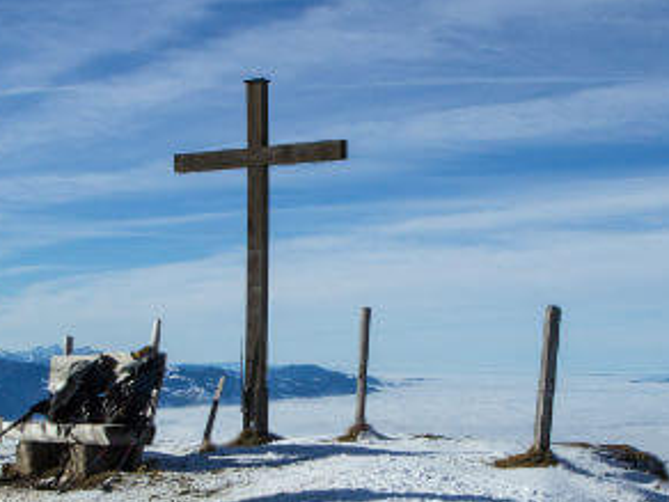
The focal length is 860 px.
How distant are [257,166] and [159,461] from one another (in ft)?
18.7

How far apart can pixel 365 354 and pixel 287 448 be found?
17.8ft

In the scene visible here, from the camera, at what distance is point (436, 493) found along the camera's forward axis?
31.3 feet

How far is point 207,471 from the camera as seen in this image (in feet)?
39.3

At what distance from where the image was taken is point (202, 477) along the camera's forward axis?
449 inches

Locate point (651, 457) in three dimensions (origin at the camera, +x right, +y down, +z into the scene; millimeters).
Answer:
(5657, 3708, 15416)

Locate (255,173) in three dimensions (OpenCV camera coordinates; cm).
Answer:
(-145, -139, 1569)

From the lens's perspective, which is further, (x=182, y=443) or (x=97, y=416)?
(x=182, y=443)

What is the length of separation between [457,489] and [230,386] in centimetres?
721

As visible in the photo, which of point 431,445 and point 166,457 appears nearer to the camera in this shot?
point 166,457

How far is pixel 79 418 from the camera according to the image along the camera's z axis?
12.1 m

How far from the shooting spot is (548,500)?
9466 mm

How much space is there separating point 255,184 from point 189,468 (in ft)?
18.2

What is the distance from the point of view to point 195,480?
36.9ft

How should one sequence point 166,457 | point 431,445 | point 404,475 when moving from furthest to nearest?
point 431,445 → point 166,457 → point 404,475

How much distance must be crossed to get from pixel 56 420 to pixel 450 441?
8021 millimetres

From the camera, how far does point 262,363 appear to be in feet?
50.8

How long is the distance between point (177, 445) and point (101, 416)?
3073 millimetres

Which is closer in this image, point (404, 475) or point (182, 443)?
point (404, 475)

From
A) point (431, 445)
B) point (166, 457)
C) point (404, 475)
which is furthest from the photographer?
point (431, 445)

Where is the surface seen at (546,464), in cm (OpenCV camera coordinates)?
(304, 308, 1236)

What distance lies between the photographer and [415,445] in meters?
15.4

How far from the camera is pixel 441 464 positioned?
1175cm
